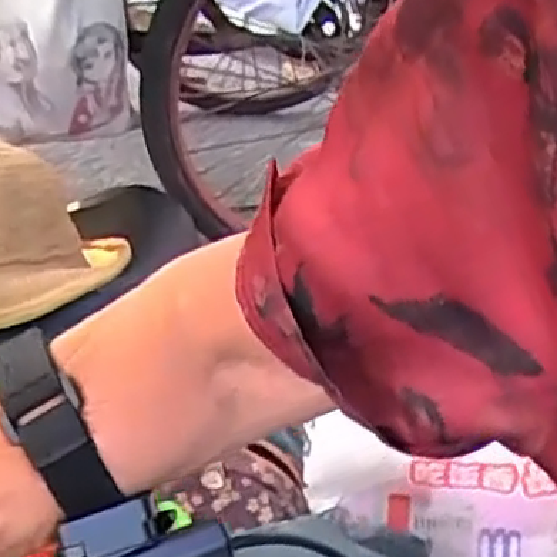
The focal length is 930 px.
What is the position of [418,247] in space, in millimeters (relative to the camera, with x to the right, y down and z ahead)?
(40, -9, 264)

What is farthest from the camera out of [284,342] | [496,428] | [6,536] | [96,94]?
[96,94]

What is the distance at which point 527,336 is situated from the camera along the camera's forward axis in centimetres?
24.6

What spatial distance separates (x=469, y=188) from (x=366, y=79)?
54 millimetres

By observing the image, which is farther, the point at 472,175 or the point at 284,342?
the point at 284,342

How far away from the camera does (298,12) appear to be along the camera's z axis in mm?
1016

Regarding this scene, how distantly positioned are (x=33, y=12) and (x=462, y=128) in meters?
0.880

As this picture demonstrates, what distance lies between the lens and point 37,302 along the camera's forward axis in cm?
84.1

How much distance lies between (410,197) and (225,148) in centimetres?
95.1

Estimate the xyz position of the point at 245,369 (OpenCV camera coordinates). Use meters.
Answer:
(-0.012, 0.034, 0.351)

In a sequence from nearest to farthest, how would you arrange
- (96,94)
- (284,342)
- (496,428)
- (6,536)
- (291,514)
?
(496,428) < (284,342) < (6,536) < (291,514) < (96,94)

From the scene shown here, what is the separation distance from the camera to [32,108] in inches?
41.28

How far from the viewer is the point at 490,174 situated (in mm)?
238

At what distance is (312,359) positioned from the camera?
12.11 inches

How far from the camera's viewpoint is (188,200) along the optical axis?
1198mm

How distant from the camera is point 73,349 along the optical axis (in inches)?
14.12

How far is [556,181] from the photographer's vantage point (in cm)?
20.8

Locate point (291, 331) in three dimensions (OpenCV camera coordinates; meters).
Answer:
(0.004, 0.017, 0.308)

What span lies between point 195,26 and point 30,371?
0.848 metres

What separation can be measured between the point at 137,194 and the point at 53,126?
4.76 inches

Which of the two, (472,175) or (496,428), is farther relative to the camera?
(496,428)

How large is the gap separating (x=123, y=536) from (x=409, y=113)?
0.618 ft

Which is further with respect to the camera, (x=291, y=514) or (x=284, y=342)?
(x=291, y=514)
